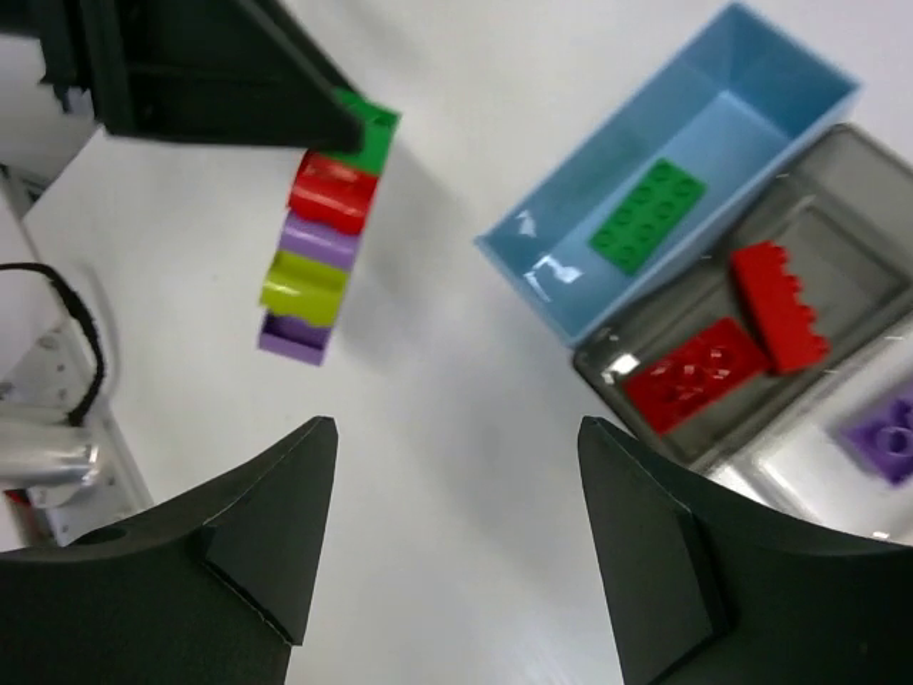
**Question:** Is a rightward move in the image the correct choice for getting from the green brick at (666, 193) to the green lego at (303, 288)?
**Answer:** no

**Question:** Would the claim 'the green brick at (666, 193) sits to the left of the purple brick at (315, 241) from the camera's view' be accurate?
**Answer:** no

